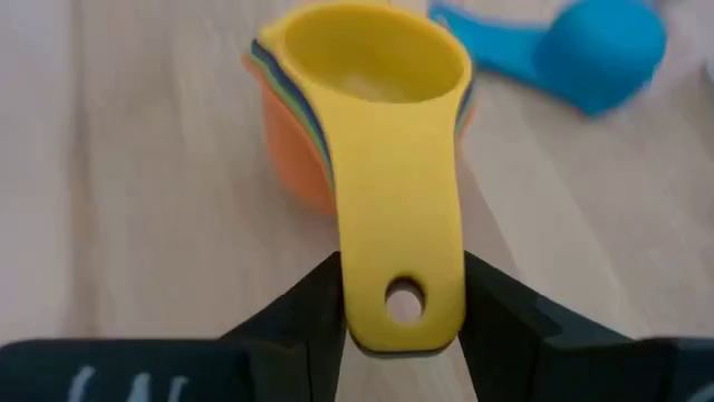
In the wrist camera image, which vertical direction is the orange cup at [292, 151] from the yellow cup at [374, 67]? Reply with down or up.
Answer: down
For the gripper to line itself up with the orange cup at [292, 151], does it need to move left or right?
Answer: left
